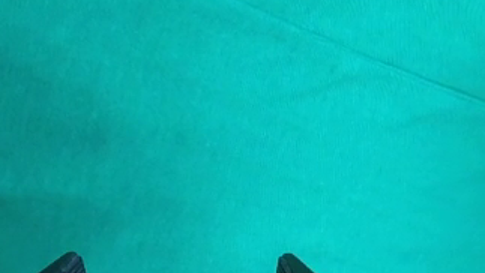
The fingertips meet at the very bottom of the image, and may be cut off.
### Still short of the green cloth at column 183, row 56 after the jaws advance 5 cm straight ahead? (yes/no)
yes

